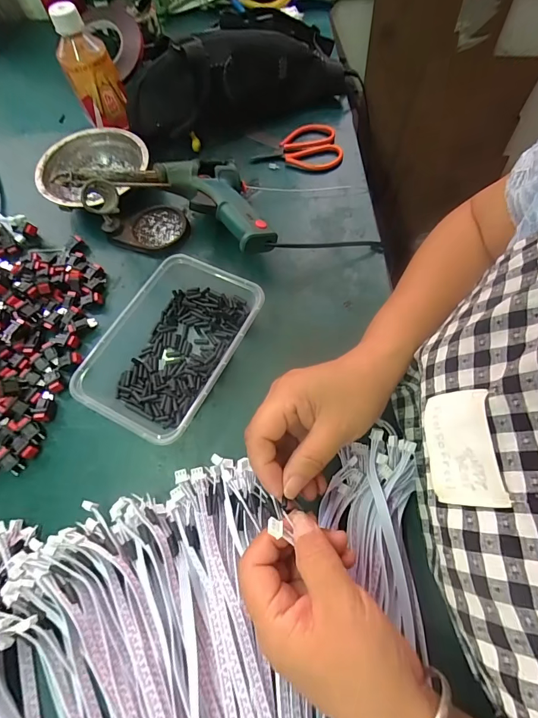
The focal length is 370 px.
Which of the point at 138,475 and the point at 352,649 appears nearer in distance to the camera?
the point at 352,649

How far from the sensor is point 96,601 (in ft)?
0.91

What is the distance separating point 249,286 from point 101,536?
0.23m

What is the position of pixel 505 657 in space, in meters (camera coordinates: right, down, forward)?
(0.104, 0.129, 0.169)

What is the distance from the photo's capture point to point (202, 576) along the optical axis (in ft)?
0.94

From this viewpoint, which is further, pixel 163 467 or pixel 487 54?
pixel 487 54

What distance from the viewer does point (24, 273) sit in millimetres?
400

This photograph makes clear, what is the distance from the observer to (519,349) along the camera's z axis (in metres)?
0.19

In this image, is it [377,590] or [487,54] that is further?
[487,54]

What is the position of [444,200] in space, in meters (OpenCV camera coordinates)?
(0.424, -0.382, 0.853)

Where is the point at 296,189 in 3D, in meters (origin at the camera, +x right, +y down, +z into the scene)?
(0.033, -0.204, 0.430)

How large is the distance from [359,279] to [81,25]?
1.396ft

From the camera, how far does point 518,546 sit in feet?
0.57

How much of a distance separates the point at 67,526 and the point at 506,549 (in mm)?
306

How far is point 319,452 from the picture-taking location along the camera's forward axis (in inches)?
9.36

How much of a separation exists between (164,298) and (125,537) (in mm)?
214

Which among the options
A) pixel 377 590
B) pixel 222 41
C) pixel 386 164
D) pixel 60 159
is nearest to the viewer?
pixel 377 590

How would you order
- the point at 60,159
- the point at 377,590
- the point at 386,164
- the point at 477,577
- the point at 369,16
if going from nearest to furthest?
the point at 477,577
the point at 377,590
the point at 60,159
the point at 369,16
the point at 386,164

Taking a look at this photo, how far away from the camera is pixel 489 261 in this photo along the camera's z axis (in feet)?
0.97

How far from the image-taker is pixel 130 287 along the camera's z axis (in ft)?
1.34

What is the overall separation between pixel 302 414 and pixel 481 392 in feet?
0.34

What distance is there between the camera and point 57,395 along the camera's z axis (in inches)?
14.32
